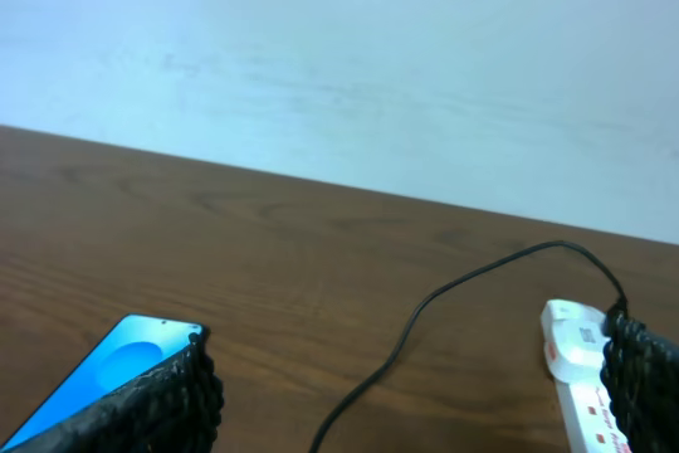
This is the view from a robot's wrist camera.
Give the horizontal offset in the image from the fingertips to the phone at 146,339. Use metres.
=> Left 0.210 metres.
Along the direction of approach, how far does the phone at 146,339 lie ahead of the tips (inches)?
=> Approx. 7.6 inches.
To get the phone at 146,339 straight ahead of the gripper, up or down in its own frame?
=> Down.
